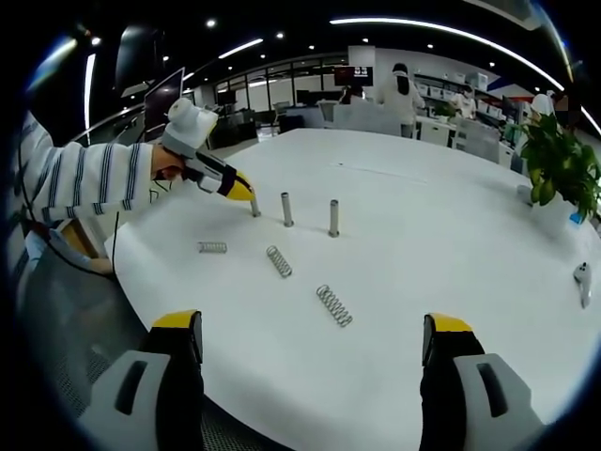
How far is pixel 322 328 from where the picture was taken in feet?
0.62

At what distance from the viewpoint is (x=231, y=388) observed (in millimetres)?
134

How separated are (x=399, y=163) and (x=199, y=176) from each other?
22.16 inches

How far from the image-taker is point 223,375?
14.5 centimetres

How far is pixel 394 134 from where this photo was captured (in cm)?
109.3

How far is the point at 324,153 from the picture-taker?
0.67 m

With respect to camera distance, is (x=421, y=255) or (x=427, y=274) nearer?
(x=427, y=274)

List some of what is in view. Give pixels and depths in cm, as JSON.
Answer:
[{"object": "springs", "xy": [335, 304], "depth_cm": 21.1}]

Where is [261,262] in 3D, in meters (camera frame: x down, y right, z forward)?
(0.047, -0.066, 0.271)

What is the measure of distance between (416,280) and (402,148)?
0.69 metres

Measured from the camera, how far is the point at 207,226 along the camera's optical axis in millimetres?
350

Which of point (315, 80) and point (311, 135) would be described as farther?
point (315, 80)

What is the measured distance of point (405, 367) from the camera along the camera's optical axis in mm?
141

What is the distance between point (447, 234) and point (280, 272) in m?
0.29

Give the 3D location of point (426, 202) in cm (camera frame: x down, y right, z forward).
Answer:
(-5.8, 25.6, 37.5)

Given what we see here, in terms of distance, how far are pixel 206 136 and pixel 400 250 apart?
32.7cm

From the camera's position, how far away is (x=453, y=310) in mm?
180

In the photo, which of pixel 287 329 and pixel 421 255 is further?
pixel 421 255
